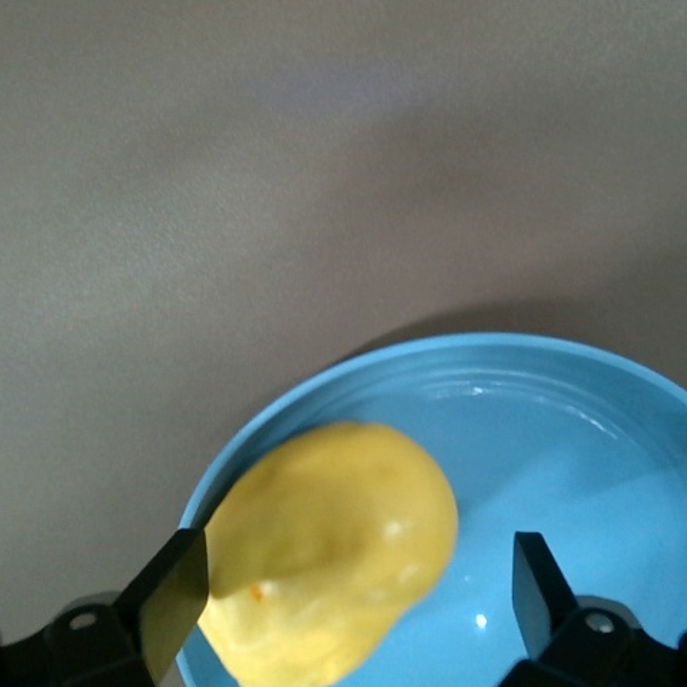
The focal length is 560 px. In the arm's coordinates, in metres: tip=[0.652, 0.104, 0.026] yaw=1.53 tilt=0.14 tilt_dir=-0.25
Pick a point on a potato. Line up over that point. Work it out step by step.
Potato: pixel (328, 550)
Where the gripper would land: (365, 547)
Gap right in the image ≈ -0.008 m
Gap up in the image ≈ 0.013 m
Image right, in the arm's axes = (cos(yaw), sin(yaw)) = (cos(1.53), sin(1.53)) = (0.041, 0.999)
Image up, in the arm's axes = (-sin(yaw), cos(yaw)) = (-0.999, 0.041)
Move = gap right * image right + gap up * image up = -0.008 * (0.041, 0.999) + 0.013 * (-0.999, 0.041) = (-0.013, -0.007) m
Target = tip + move = (0.652, 0.104) + (-0.013, -0.007) = (0.639, 0.097) m
Distance to move = sqrt((-0.013)^2 + (-0.007)^2) = 0.015 m
Lined up before the move (within 0.02 m)? 0.015 < 0.02, so yes
